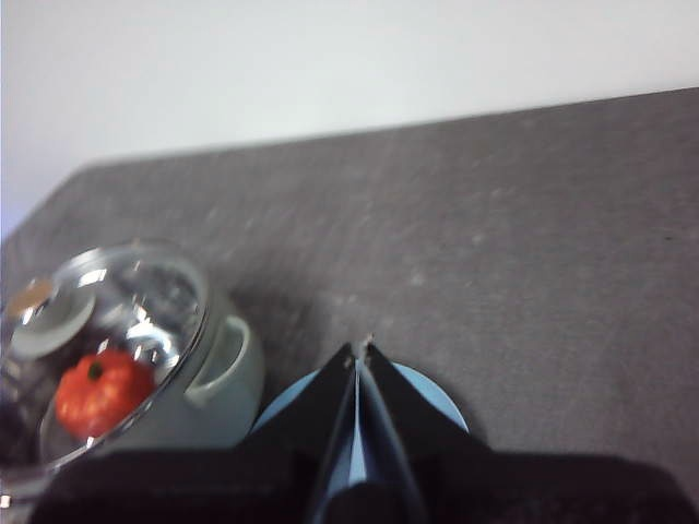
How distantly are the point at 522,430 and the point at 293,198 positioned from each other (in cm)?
45.9

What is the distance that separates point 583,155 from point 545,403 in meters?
0.343

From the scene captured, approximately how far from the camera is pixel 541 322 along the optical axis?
0.462m

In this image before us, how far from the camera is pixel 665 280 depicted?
1.499 ft

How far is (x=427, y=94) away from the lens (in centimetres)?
75.2

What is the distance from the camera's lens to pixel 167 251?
461 millimetres

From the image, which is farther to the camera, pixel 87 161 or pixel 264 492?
pixel 87 161

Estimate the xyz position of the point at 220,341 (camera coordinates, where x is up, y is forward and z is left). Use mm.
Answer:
(-65, 395, 111)

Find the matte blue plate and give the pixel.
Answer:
(436, 404)

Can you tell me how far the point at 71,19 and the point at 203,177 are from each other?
31.8 centimetres

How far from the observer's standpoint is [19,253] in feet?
2.708

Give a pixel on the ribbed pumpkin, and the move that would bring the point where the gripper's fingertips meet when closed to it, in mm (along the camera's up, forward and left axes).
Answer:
(102,391), offset (-82, 272, 210)

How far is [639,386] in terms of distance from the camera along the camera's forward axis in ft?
1.301

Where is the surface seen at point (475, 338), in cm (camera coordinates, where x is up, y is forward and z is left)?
(-7.5, 46.9, -11.2)

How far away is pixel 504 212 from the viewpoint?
57.8 cm

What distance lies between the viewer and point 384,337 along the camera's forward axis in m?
0.500

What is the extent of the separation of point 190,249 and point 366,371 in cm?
63.5

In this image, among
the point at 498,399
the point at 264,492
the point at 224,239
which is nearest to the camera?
the point at 264,492

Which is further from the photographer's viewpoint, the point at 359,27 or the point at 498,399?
the point at 359,27
